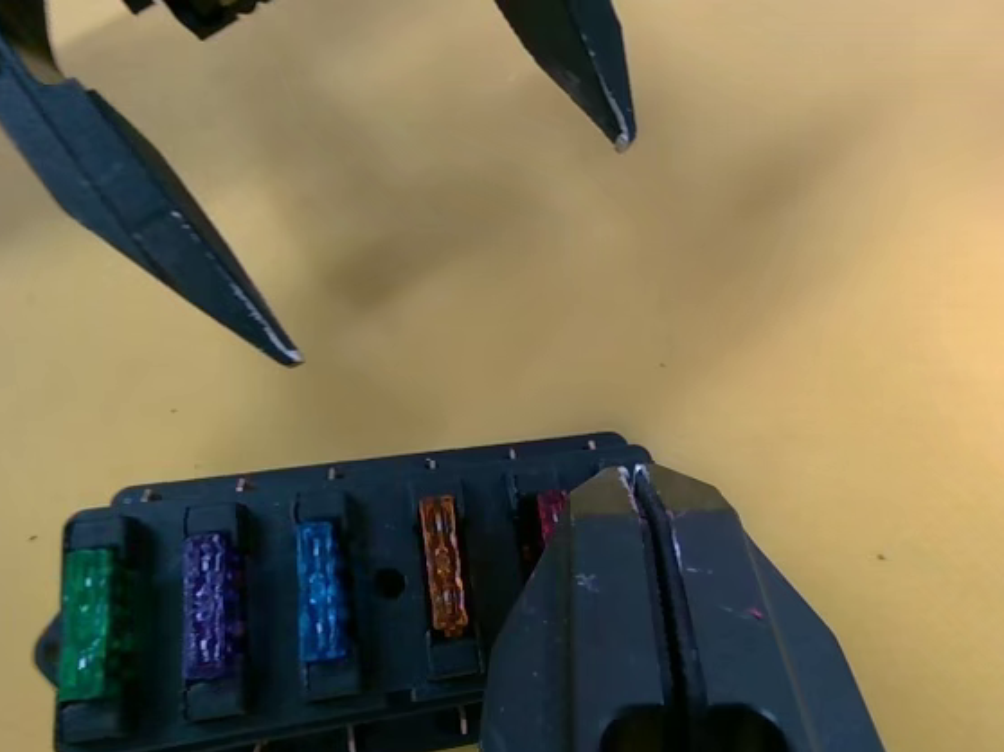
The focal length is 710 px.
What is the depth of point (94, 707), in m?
0.10
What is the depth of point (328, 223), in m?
0.17
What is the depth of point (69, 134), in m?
0.11
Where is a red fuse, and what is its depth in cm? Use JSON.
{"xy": [436, 511], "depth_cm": 11.0}
